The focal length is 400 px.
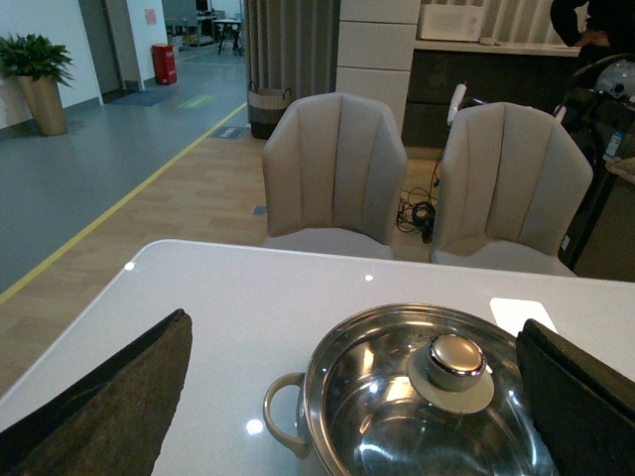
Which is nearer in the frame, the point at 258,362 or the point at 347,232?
the point at 258,362

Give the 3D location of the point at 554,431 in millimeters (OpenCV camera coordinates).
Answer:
(52, 42, 86)

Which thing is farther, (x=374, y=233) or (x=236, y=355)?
(x=374, y=233)

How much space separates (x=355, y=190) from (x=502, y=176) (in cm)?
49.0

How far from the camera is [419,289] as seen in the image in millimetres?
713

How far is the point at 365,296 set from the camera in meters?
0.690

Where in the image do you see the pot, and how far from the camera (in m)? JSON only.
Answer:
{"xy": [339, 397], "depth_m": 0.400}

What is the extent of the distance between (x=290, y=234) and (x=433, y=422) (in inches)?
42.06

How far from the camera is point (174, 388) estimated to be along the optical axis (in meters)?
0.090

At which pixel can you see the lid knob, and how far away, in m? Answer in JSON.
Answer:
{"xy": [456, 357], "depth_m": 0.308}

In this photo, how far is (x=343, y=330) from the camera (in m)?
0.405

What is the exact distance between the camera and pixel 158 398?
3.28 inches

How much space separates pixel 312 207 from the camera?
1.472 m

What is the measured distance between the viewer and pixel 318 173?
1.415 m

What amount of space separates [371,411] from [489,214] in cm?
113.5

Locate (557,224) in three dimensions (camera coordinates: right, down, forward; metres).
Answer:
(0.789, -0.061, 1.288)

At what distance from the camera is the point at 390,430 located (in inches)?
16.49

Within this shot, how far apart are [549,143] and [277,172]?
0.876 m

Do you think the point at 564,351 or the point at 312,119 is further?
the point at 312,119
